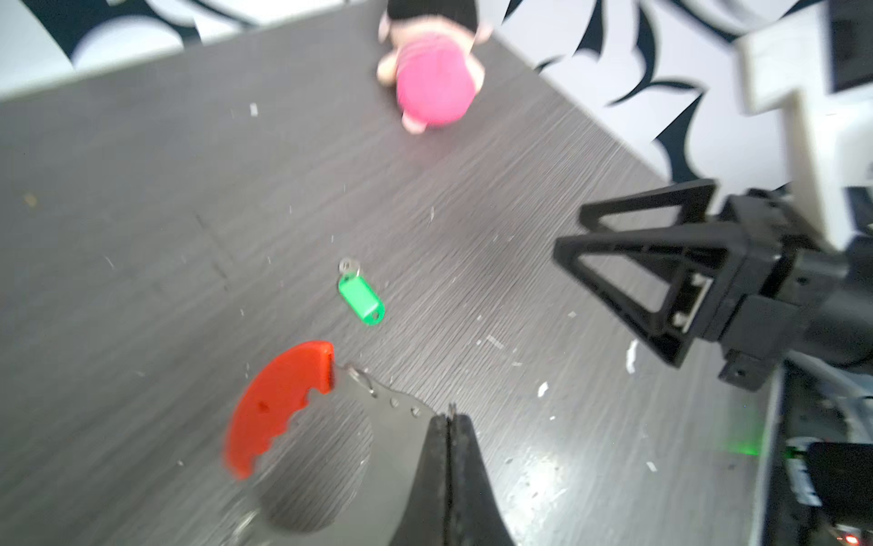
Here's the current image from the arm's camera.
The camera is 26.4 cm above the tabletop.
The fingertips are 16.1 cm off the tabletop.
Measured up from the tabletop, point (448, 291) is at 0.0 cm.
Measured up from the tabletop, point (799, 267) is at 19.9 cm.
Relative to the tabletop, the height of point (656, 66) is 7.1 cm.
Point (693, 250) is 17.8 cm above the tabletop.
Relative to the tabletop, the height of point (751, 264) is 19.2 cm.
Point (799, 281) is 19.5 cm above the tabletop.
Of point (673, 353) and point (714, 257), point (673, 353) is lower.
